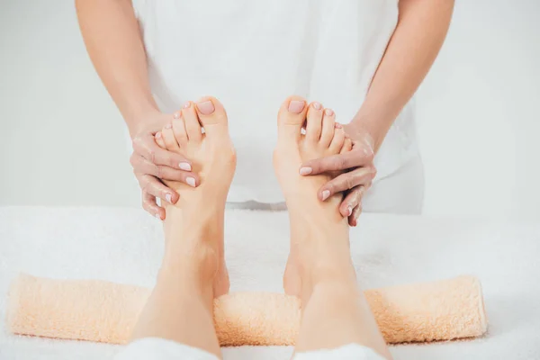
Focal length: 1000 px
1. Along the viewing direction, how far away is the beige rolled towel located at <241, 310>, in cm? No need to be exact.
110 centimetres.
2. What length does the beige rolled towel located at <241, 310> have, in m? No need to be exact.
0.52 metres.
